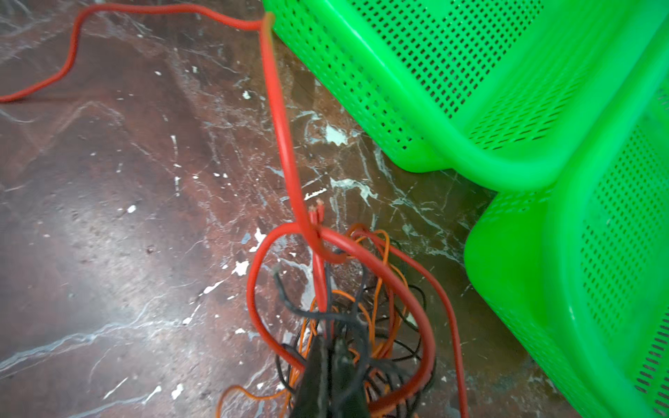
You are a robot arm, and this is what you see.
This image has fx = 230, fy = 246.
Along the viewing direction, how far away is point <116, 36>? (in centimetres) 17.6 cm.
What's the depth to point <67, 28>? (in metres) 0.170 m.
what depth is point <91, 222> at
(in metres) 0.157 m.
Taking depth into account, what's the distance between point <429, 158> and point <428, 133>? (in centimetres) 5.1 cm.
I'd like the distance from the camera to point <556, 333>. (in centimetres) 10.5 cm.
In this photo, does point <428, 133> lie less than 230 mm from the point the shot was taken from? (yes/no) Yes.
